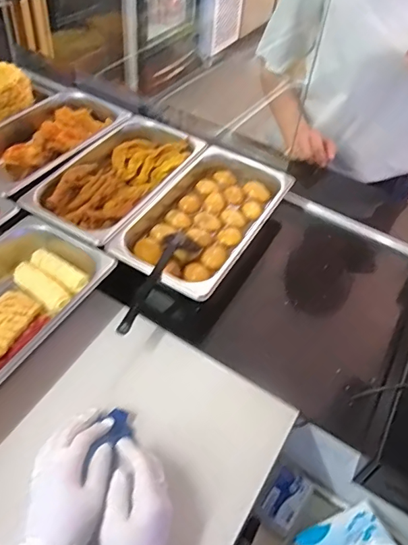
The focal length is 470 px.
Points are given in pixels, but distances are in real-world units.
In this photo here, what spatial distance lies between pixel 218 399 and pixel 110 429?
0.14 m

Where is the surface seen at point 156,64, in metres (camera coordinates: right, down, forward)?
(-0.280, -1.214, 2.626)

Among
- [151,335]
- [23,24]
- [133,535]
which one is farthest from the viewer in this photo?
[23,24]

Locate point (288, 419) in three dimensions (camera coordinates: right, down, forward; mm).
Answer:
(103, 176, 595)

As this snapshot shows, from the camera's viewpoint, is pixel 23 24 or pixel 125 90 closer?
pixel 125 90

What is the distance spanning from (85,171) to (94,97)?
0.764ft

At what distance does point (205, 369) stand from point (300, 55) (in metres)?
0.75

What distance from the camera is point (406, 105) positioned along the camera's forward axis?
952mm

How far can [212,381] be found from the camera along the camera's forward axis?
62.5 cm

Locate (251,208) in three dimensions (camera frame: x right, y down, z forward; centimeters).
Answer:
(8.0, -11.1, 79.3)

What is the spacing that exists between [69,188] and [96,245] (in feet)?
0.46

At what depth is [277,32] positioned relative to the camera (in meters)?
0.98

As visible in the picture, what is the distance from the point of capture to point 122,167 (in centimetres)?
84.5

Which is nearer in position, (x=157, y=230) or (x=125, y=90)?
(x=157, y=230)

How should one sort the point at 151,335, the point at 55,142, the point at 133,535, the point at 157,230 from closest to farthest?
the point at 133,535 → the point at 151,335 → the point at 157,230 → the point at 55,142

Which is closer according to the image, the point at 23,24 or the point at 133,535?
the point at 133,535

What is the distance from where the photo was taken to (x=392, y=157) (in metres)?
1.04

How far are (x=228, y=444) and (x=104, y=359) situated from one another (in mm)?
190

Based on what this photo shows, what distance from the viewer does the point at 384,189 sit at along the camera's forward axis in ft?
3.67

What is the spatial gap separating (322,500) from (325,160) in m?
0.59

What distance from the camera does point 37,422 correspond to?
57.6 centimetres

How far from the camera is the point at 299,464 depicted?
0.72m

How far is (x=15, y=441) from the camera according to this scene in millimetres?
555
